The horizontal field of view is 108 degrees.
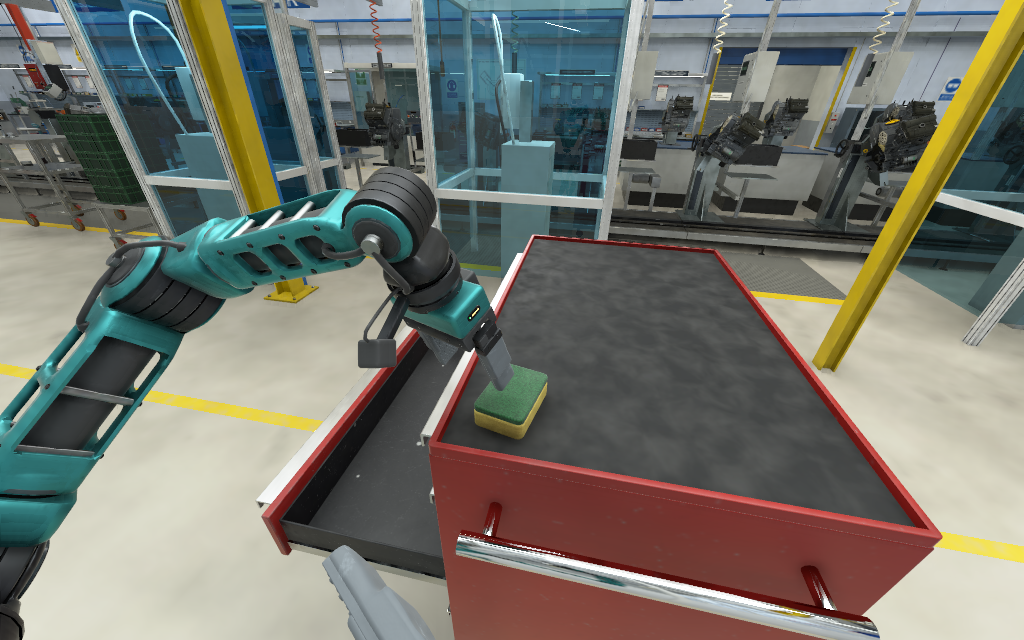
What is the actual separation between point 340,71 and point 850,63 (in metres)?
11.387

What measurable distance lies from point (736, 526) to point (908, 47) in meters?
11.763

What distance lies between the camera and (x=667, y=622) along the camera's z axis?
0.505m

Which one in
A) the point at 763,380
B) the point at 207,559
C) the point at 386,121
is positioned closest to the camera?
the point at 763,380

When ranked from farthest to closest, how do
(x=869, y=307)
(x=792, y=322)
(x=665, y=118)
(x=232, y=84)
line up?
(x=665, y=118), (x=792, y=322), (x=232, y=84), (x=869, y=307)

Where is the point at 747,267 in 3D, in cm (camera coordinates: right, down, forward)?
(262.7, -58.6, 415.9)

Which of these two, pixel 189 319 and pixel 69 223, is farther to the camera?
pixel 69 223

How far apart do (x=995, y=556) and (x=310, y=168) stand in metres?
5.349

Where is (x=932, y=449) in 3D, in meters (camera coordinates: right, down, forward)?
(2.257, 0.695, 2.001)

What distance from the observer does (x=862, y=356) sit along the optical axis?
2733mm

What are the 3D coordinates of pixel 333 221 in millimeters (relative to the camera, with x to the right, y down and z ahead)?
(-142, -78, 296)

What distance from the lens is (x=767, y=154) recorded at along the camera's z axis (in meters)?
4.709

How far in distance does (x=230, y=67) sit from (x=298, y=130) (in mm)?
1173

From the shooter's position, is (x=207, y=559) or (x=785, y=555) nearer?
(x=785, y=555)

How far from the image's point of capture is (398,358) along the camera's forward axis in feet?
3.472

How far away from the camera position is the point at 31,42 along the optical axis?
6.191 meters

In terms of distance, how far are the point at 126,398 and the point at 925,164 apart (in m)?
3.121

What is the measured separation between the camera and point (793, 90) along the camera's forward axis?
36.528ft

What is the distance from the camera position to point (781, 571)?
1.330 feet

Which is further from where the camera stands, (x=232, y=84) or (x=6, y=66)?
(x=6, y=66)

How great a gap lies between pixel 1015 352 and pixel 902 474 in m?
2.150

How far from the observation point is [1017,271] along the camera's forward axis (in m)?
2.620

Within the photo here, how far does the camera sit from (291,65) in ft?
11.741
